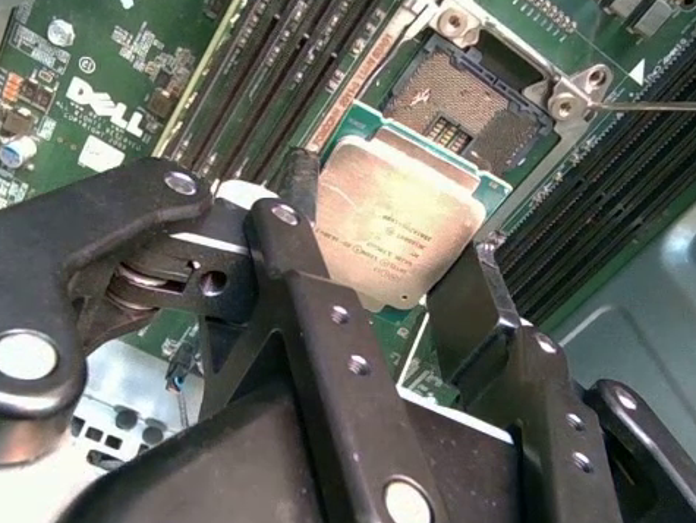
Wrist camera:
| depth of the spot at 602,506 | 78 millimeters. |
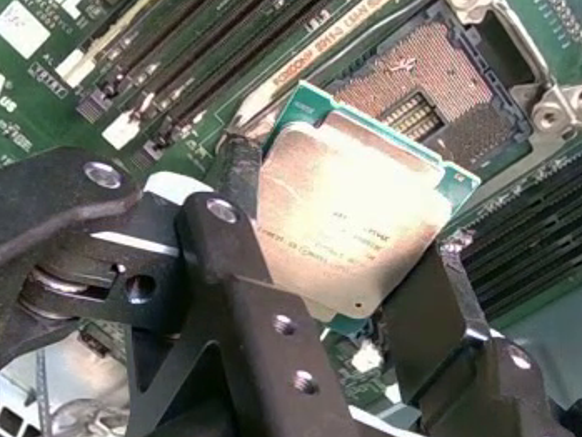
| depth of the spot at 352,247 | 147 millimeters. |
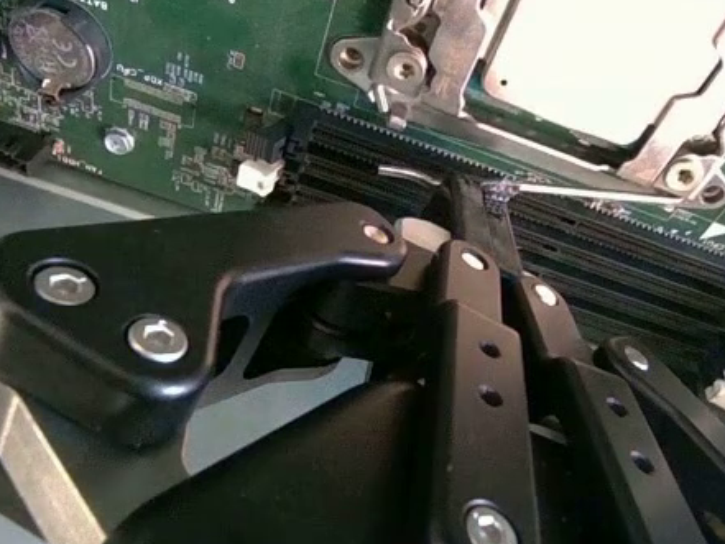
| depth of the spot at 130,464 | 70 millimeters. |
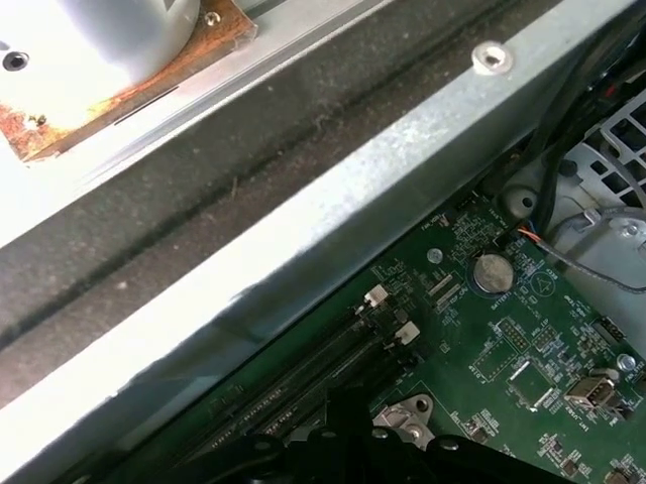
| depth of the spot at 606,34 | 116 millimeters. |
